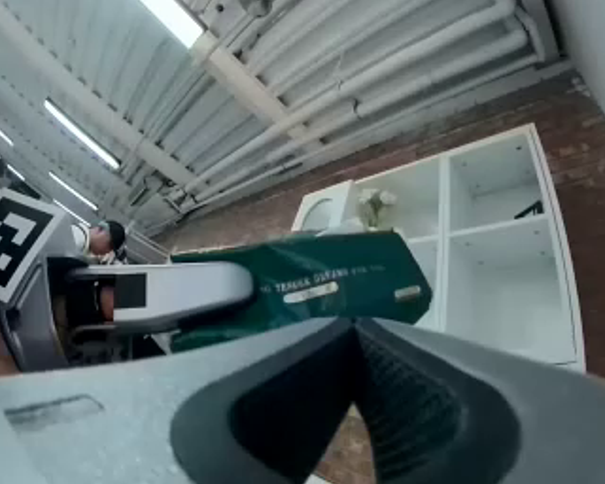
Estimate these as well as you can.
Q1. How far is the pack at <299, 280> from me, looking through this camera? Round it. Reply in plain English.
A1. 0.2 m or so.

Q2. How far is pixel <471, 12> from me, looking through this camera? Round it. Reply in plain English.
A2. 1.0 m or so.

Q3. How far is the shelf at <498, 239> from me, looking through this camera? Round it. Reply in plain English.
A3. 0.6 m or so.

Q4. How far is pixel <273, 86> from me, looking through this camera? Round it. Reply in plain English.
A4. 2.0 m or so.

Q5. How far is pixel <322, 6> from me, looking through this camera? Round it. Reply in plain English.
A5. 1.3 m or so.

Q6. How far is pixel <581, 284> from me, looking through this camera? Round it. Reply in plain English.
A6. 0.6 m or so.

